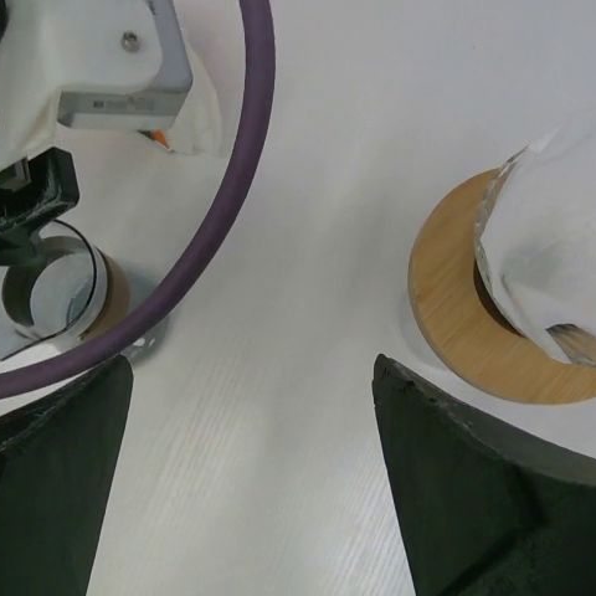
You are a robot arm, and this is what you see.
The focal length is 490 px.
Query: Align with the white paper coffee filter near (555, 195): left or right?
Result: Should be right.
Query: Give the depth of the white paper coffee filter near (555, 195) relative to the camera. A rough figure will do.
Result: About 0.17 meters from the camera.
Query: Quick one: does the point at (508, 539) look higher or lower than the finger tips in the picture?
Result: The point at (508, 539) is lower in the picture.
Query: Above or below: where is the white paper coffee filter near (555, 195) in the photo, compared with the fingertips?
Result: In the photo, the white paper coffee filter near (555, 195) is above the fingertips.
